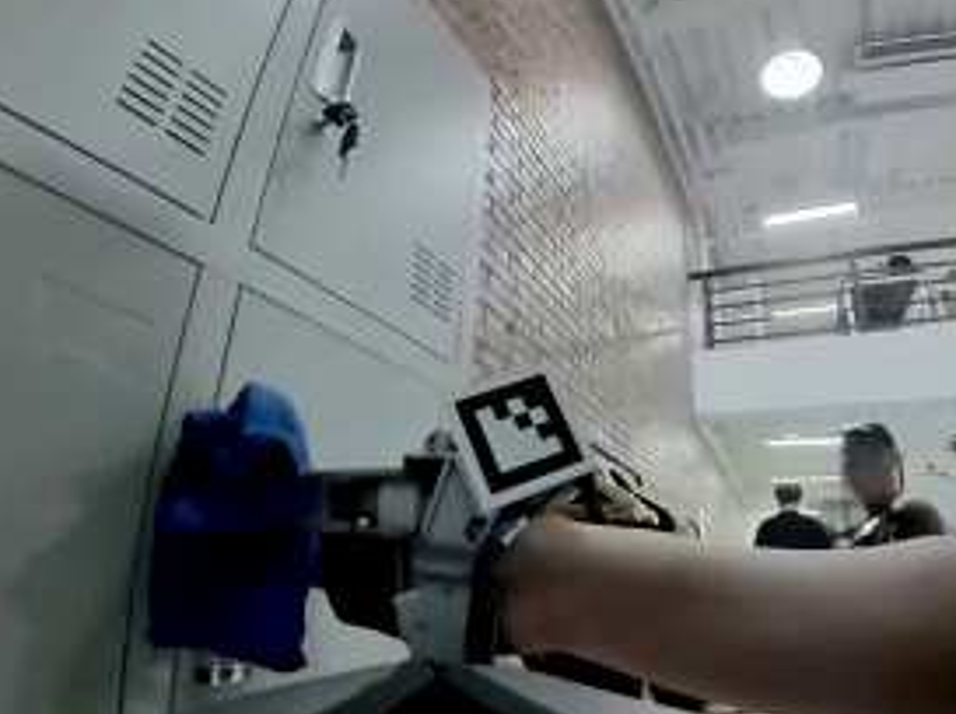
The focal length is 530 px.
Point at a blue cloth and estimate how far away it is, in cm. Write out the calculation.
Position in the image: (236, 554)
Edges: (157, 513), (314, 533)
Apparent span = sqrt((314 - 157)^2 + (533 - 513)^2) = 158 px
Real span ≈ 8.4 cm
Depth = focal length * real span / apparent span = 530 * 8.4 / 158 = 28.2 cm
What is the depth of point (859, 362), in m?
3.90
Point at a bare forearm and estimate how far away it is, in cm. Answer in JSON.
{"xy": [649, 589], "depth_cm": 25.6}
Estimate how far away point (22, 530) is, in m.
0.21
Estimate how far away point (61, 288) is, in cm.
23.5
